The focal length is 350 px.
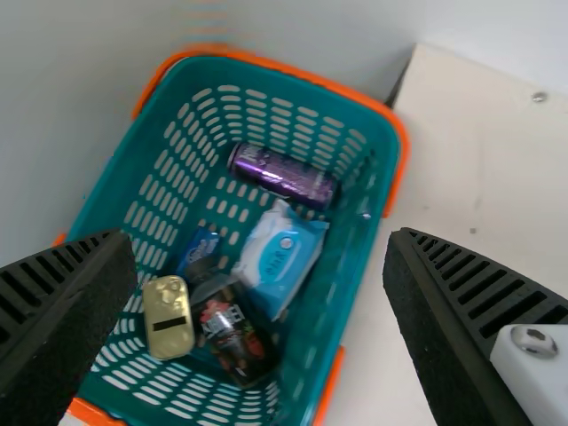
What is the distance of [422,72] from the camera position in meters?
0.441

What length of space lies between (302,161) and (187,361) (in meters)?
0.320

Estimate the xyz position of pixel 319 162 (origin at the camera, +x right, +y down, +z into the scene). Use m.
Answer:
(0.051, -0.065, 0.503)

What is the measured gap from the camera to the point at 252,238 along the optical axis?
0.482 metres

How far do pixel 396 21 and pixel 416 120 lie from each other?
132 millimetres

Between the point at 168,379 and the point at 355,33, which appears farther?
the point at 355,33

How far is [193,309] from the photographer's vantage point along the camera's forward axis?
42.5cm

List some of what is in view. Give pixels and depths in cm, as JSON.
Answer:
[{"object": "printed label", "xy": [232, 333], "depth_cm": 40.8}]

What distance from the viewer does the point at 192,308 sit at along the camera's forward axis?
1.396 ft

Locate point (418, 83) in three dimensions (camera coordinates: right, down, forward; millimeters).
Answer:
(170, -157, 436)

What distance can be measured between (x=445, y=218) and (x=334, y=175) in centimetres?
16.9

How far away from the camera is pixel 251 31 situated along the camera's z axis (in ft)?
1.788

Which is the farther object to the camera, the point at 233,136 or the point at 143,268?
the point at 233,136

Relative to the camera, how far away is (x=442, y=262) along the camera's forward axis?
0.312ft

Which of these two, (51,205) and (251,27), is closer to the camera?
(51,205)

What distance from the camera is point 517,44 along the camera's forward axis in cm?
40.4

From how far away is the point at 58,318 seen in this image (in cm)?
7.5

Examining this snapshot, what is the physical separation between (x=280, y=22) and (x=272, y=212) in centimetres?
28.1
